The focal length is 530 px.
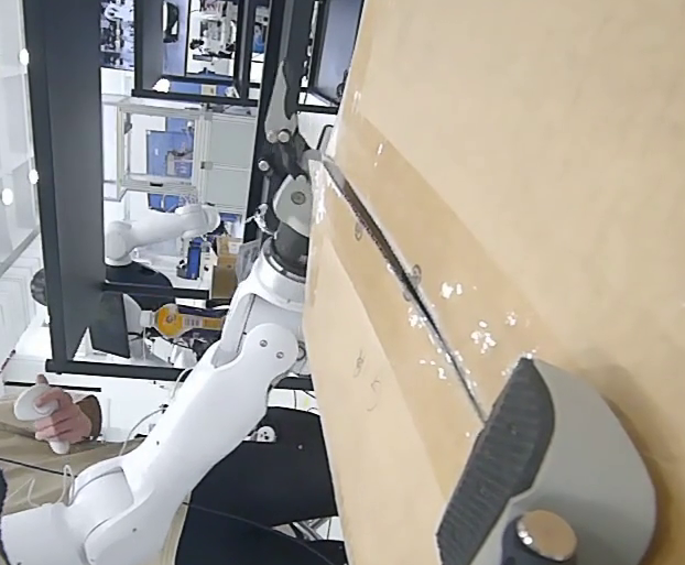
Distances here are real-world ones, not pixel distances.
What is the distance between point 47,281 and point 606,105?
0.823 metres

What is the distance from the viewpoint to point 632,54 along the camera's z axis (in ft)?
0.334

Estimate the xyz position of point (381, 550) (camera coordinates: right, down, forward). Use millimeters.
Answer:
(14, 96, 183)

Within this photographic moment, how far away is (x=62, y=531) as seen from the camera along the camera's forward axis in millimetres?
547

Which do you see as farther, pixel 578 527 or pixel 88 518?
pixel 88 518

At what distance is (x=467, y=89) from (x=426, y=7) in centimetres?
5.3

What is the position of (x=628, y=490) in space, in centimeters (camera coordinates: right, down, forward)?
(4.1, 3.0, 7.8)

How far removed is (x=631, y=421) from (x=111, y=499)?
595 millimetres

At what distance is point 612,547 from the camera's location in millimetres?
76

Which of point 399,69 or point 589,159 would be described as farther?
point 399,69

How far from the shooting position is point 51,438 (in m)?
0.897

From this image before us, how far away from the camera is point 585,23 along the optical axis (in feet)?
0.377

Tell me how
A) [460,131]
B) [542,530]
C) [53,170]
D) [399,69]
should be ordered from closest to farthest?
[542,530], [460,131], [399,69], [53,170]

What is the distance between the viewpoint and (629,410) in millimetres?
92

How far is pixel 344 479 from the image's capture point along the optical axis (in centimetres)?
23.3

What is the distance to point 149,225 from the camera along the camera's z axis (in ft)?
5.447

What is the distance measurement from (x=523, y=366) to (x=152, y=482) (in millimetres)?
547

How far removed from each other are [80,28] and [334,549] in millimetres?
995

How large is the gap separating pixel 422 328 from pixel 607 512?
9.7cm

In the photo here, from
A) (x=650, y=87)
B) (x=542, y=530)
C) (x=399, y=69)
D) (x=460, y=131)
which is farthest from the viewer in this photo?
(x=399, y=69)

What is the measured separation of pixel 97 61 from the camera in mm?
932

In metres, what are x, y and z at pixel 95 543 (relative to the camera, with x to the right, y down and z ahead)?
(-0.273, 0.296, 0.541)

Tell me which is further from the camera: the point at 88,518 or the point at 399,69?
the point at 88,518
